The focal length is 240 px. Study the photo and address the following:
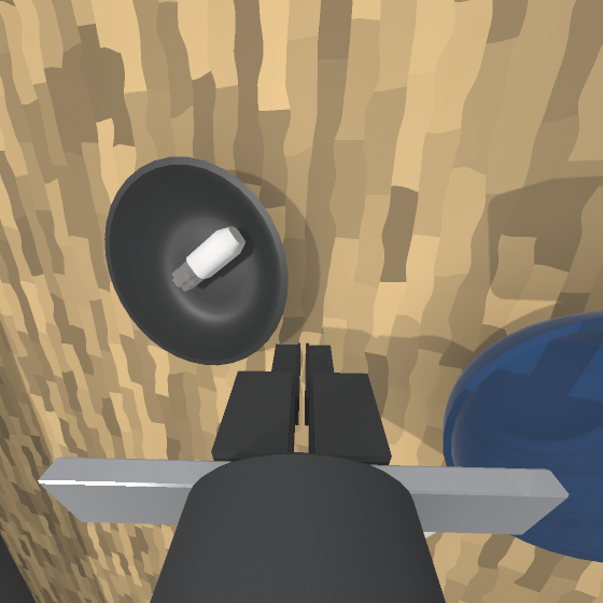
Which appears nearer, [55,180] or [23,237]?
[55,180]

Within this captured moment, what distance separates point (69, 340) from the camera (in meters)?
0.190

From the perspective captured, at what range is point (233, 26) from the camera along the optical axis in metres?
0.103

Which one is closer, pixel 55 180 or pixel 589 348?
pixel 589 348

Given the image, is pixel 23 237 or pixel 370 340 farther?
pixel 23 237

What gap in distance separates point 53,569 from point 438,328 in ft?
2.005

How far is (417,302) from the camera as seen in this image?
4.64 inches

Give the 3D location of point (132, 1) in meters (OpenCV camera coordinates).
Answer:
(-0.077, -0.138, 0.110)

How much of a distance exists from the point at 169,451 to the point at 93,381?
86mm

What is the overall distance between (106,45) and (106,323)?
160 millimetres

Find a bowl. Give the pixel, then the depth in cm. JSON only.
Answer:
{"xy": [163, 240], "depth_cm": 13.7}

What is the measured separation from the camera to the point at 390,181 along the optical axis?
10.6cm

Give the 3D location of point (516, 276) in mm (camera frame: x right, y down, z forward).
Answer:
(94, -11, 105)

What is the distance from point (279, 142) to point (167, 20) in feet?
0.241

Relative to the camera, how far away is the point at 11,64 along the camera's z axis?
13.3cm

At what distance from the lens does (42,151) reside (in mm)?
145

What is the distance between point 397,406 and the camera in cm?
13.7

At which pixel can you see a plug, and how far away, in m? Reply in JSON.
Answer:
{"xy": [209, 257], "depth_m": 0.119}

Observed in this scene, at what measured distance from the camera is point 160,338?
0.454ft
